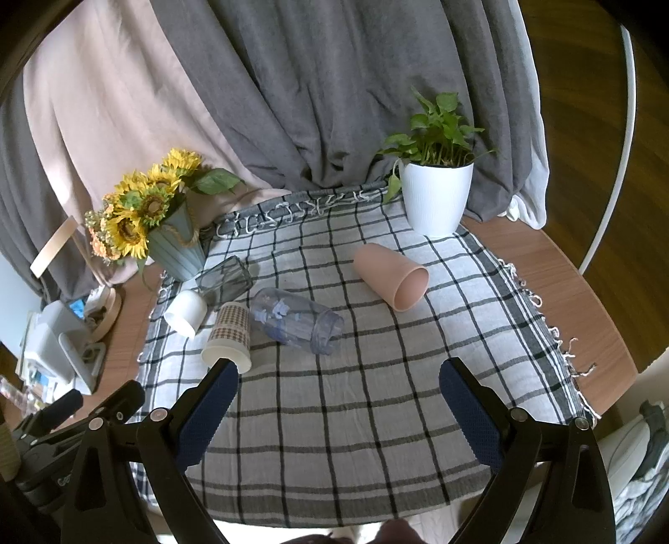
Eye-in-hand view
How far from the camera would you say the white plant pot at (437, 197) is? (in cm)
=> About 40.7 centimetres
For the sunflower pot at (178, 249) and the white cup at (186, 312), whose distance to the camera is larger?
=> The sunflower pot
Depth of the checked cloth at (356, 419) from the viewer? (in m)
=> About 0.286 metres
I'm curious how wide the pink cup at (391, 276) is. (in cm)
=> About 6.9 centimetres
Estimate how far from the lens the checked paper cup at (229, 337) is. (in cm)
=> About 32.3 centimetres
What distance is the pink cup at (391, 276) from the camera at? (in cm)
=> About 34.7 centimetres
